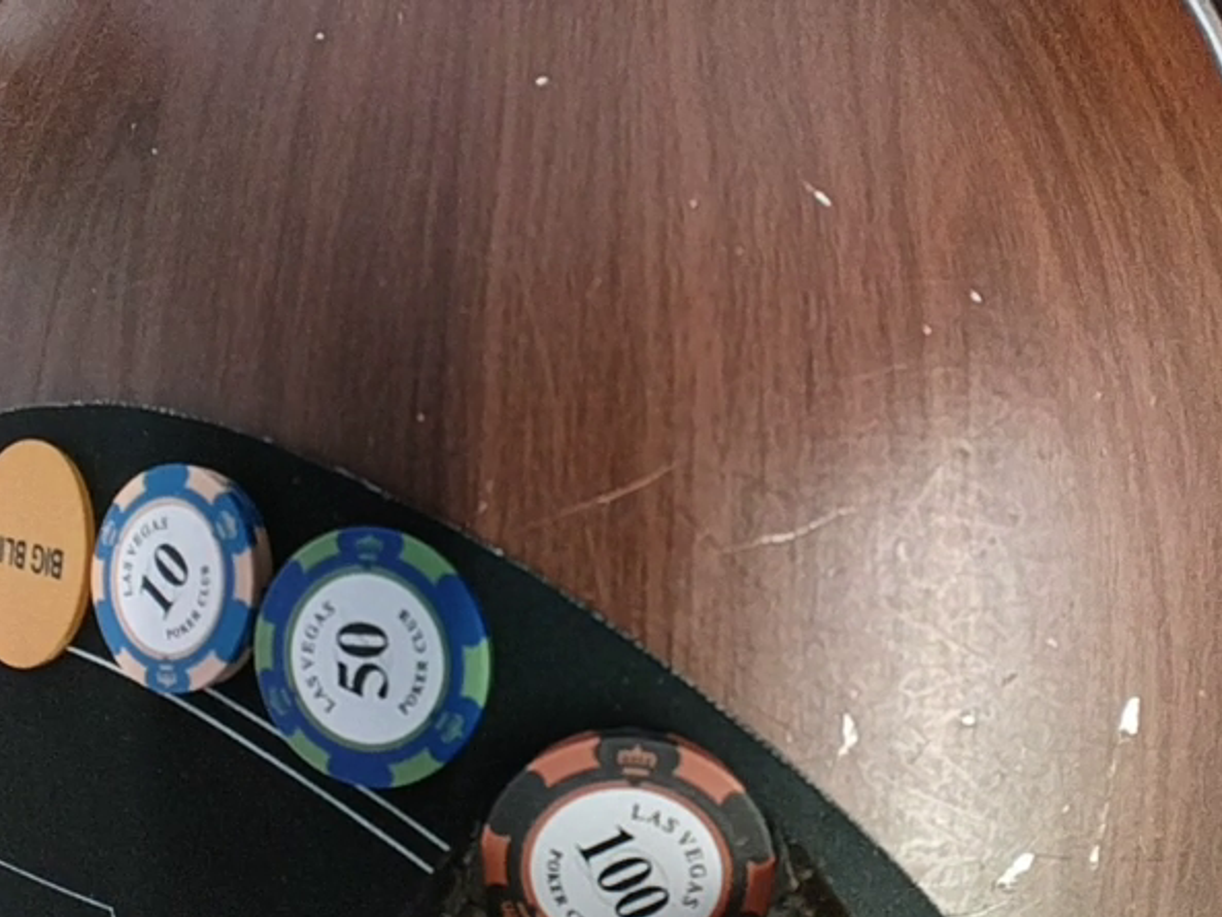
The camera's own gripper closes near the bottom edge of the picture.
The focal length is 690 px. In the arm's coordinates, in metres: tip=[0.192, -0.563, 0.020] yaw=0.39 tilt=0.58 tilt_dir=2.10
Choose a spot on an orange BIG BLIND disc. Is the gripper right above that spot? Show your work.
Orange BIG BLIND disc: at (31, 553)
Going straight down, the gripper lands at: (627, 875)
Gap right in the image ≈ -0.124 m
Gap up in the image ≈ 0.046 m
Image right, in the arm's axes = (cos(yaw), sin(yaw)) = (cos(0.39), sin(0.39)) = (0.925, 0.380)
Image up, in the arm's axes = (-sin(yaw), cos(yaw)) = (-0.380, 0.925)
Move = gap right * image right + gap up * image up = -0.124 * (0.925, 0.380) + 0.046 * (-0.380, 0.925) = (-0.132, -0.005) m
Goal = tip + move = (0.192, -0.563) + (-0.132, -0.005) = (0.060, -0.568) m
Length of the move = sqrt((-0.132)^2 + (-0.005)^2) = 0.132 m
Lined up (within 0.02 m)? 0.132 >= 0.02, so no
